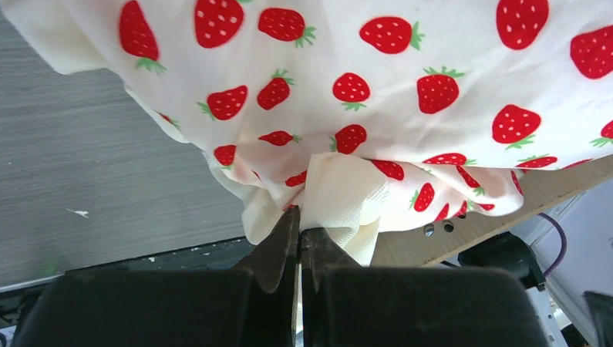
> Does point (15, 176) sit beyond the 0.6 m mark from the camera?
nope
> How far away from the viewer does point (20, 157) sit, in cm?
29 cm
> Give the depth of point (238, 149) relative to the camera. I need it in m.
0.15 m
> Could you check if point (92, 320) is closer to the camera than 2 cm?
nope
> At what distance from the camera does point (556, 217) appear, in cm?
71 cm
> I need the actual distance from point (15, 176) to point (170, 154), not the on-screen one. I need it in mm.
137 mm
